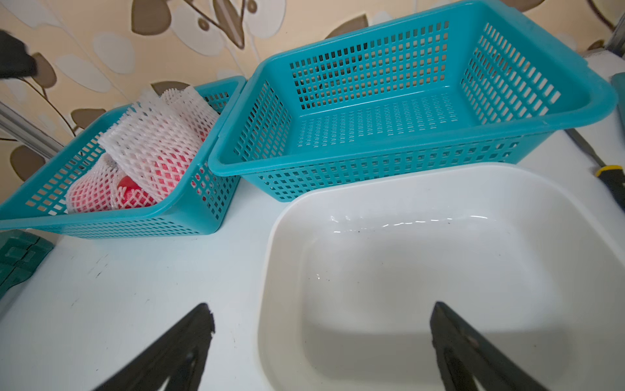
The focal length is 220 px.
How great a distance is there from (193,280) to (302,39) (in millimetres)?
383

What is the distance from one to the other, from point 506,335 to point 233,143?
1.038 feet

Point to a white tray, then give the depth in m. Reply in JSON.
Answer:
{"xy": [405, 263], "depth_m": 0.223}

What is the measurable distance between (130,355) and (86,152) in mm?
381

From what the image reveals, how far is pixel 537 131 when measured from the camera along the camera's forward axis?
159 millimetres

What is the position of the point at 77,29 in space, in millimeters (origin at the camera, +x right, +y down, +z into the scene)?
(-413, -261, 377)

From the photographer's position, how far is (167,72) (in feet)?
1.38

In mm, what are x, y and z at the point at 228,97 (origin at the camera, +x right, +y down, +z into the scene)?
(-155, -155, 383)

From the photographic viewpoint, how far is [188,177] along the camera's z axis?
245 mm

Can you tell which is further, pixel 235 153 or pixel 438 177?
pixel 235 153

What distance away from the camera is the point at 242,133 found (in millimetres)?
293

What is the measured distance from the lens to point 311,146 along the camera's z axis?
37.5 cm

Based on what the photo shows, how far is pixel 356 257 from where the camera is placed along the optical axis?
0.789ft

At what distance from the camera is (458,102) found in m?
0.34

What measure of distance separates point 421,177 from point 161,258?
357 millimetres

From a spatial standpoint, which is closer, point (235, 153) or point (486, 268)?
point (486, 268)

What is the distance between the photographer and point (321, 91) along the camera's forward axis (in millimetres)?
397

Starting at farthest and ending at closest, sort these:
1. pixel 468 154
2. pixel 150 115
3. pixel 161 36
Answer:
pixel 161 36, pixel 150 115, pixel 468 154
